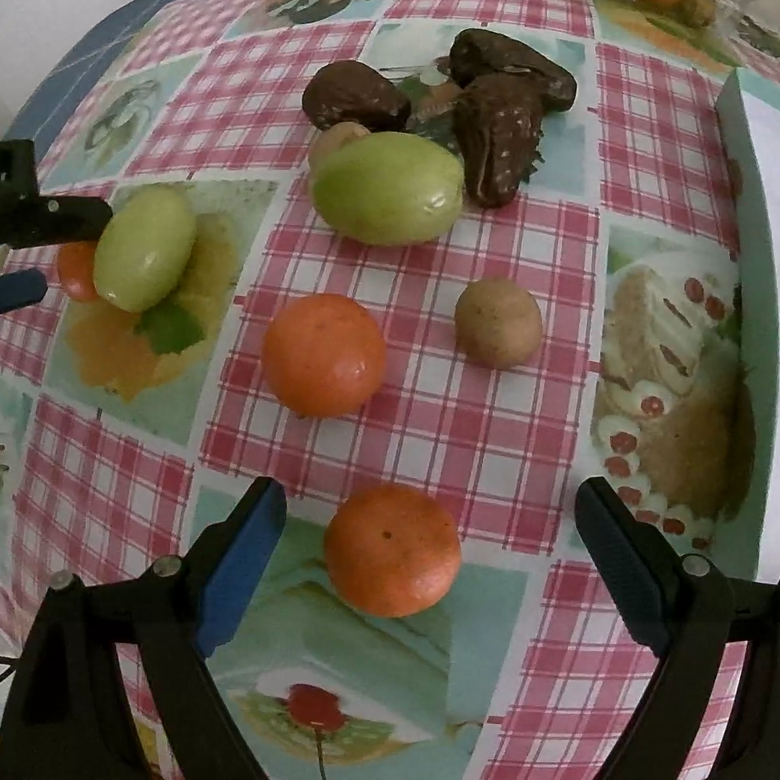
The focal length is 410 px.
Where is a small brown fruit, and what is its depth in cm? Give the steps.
Pixel: (497, 324)
Endpoints: (498, 278), (498, 370)
Span in the image = 370 - 278 = 92 px
Actual span ≈ 2.6 cm
Depth = focal length · actual span / span in the image = 410 · 2.6 / 92 = 11.6 cm
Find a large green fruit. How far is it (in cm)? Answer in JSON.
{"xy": [386, 187], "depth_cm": 11.0}
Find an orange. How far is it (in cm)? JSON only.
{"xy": [391, 549], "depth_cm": 9.1}
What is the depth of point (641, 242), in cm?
13.2
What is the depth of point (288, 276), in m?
0.140
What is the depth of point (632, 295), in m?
0.129
